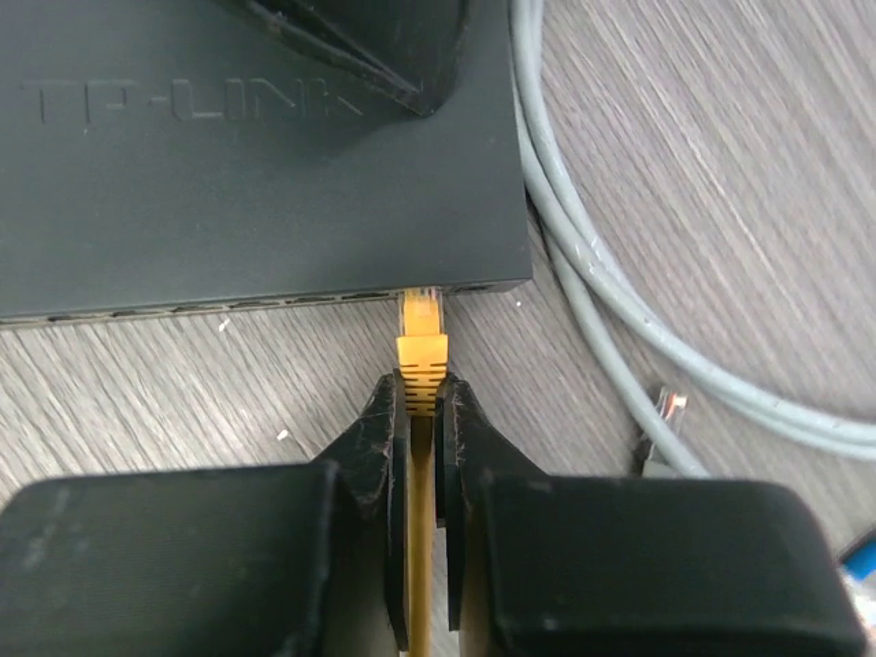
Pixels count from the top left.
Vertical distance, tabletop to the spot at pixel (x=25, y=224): 2.6 cm.
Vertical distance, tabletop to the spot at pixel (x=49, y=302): 2.6 cm.
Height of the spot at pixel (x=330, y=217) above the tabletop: 2.6 cm.
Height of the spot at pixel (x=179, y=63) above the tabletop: 2.6 cm.
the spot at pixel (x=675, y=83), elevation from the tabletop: 0.0 cm.
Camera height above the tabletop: 15.6 cm.
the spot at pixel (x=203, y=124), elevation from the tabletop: 2.6 cm.
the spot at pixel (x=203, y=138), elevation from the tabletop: 2.6 cm.
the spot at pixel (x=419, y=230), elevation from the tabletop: 2.6 cm.
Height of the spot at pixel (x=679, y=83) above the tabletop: 0.0 cm.
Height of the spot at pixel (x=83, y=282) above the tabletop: 2.5 cm.
